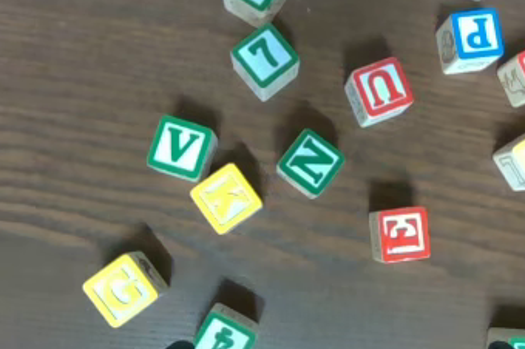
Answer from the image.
is the red-lettered cube at (379, 90) down or up from the yellow-faced wooden cube at (127, 284) in the photo? pick one
A. up
B. down
A.

is the red-lettered cube at (379, 90) left or right of the yellow-faced wooden cube at (127, 284) in this picture?
A. left
B. right
B.

Is the yellow-faced wooden cube at (127, 284) thinner than 6 centimetres in width?
A. Yes
B. No
A.

If the gripper fingers can only open to 1 centimetre, is the yellow block at (224, 195) too wide to fit between them?
A. No
B. Yes
B.

With the gripper fingers opening to 2 centimetres, is the green block at (312, 161) narrow enough to fit between them?
A. Yes
B. No
B.

